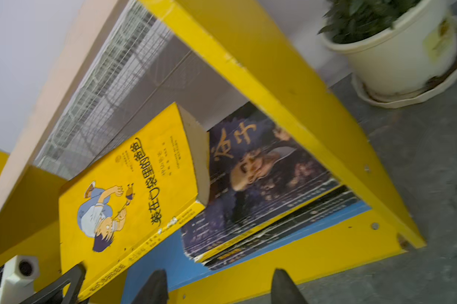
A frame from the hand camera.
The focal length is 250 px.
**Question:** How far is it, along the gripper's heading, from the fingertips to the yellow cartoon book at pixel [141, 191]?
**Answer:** Looks like 17.2 cm.

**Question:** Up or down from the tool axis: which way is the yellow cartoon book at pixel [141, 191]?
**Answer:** Shift down.

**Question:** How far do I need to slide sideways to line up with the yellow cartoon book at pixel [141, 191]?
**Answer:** Should be 8.5 cm left.

